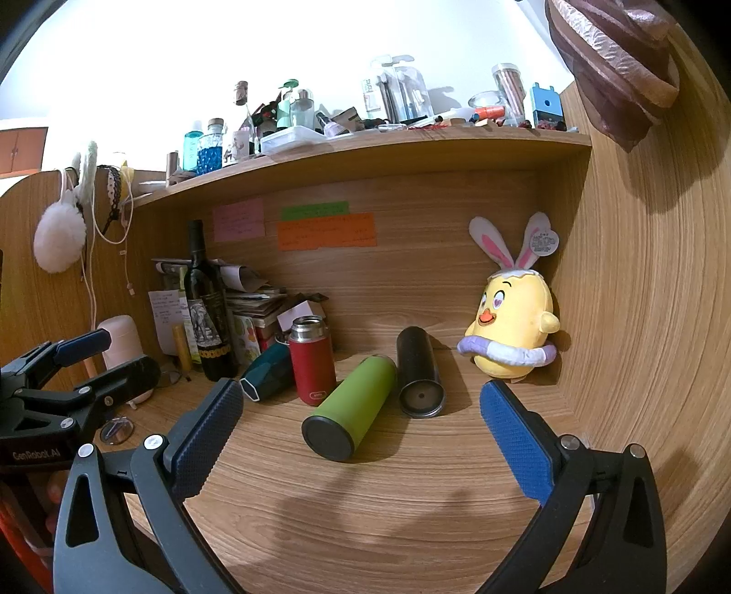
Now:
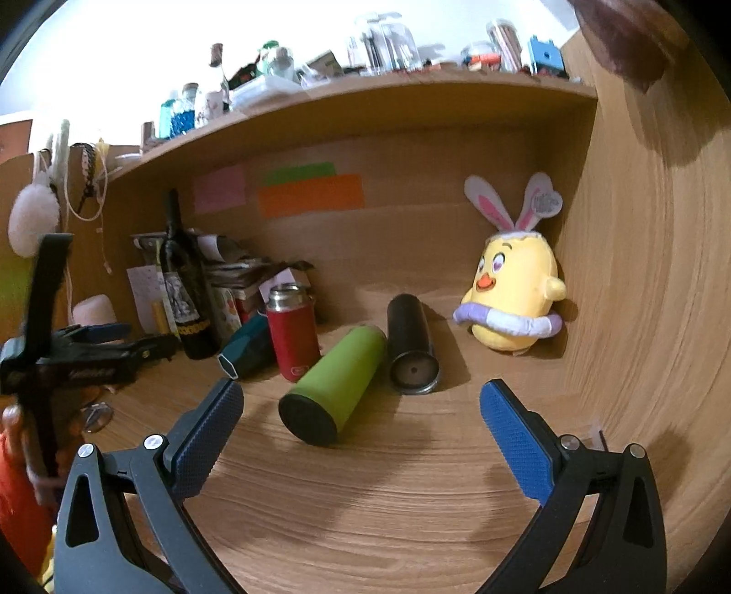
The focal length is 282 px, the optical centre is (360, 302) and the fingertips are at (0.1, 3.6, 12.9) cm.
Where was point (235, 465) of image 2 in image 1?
[258, 477]
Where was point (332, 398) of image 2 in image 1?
[349, 419]
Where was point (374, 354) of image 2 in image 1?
[386, 381]
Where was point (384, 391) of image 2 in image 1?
[394, 414]
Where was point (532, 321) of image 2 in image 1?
[528, 352]
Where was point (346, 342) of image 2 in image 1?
[361, 370]
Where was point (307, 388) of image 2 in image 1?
[327, 411]
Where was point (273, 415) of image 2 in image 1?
[294, 434]
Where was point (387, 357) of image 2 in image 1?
[397, 384]
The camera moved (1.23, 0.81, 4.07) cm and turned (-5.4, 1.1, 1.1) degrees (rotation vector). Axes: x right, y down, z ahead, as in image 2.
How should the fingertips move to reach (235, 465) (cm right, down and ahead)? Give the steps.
Same point in image 1: (258, 477)
Lens distortion: too large to triangulate
Depth ≈ 22.7 cm
Right of the camera ≈ -12.5 cm
Down from the camera ≈ 16.3 cm
From the fingertips = (right, down, depth) − fingertips = (-12.5, 16.3, 22.7) − (0.1, 3.6, 12.9) = (-12.6, 12.7, 9.8) cm
Is that point where the fingertips would close? no
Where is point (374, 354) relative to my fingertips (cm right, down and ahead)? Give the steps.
Same point in image 1: (386, 381)
Lens distortion: small
Corrected for the turn = (386, 381) rotated by (5.4, -1.1, -1.1) degrees = (381, 352)
Disparity in x = 381 − 374 = 7 px, too small to triangulate
Depth ≈ 33.9 cm
Right of the camera = (x − centre x) × depth / focal length = (374 − 360) × 33.9 / 282 = 1.7 cm
Down from the camera = (y − centre y) × depth / focal length = (354 − 302) × 33.9 / 282 = 6.3 cm
From the fingertips = (right, down, depth) − fingertips = (1.7, 6.3, 33.9) − (0.1, 3.6, 12.9) = (1.6, 2.7, 21.0) cm
Is that point where the fingertips would close? no
